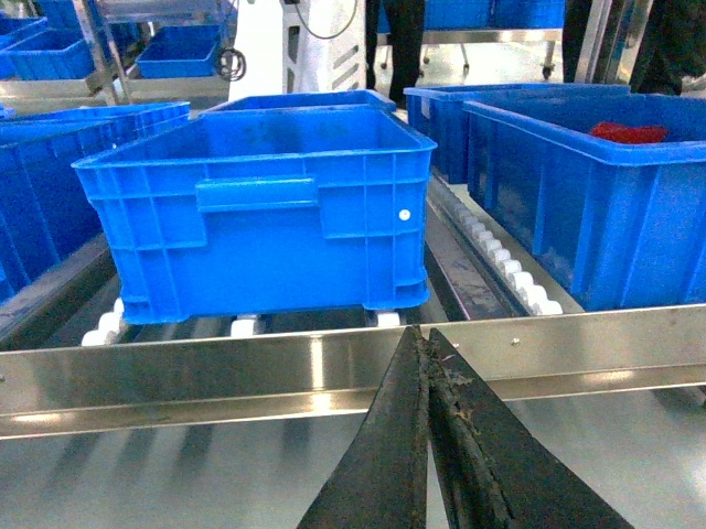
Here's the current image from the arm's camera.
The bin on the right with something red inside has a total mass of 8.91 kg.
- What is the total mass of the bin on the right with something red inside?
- 8.91 kg
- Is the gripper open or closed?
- It appears closed, as the dark parts at the bottom of the view meet at a point.
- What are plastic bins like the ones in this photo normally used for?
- They are used for storing and carrying items.
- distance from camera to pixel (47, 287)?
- 51.7 cm
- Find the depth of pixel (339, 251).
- 41.4 cm
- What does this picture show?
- Several blue plastic bins sit on metal-framed roller tracks, with a dark pointed object in the foreground and something red in the bin on the right.
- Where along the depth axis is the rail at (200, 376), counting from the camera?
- 39.1 cm
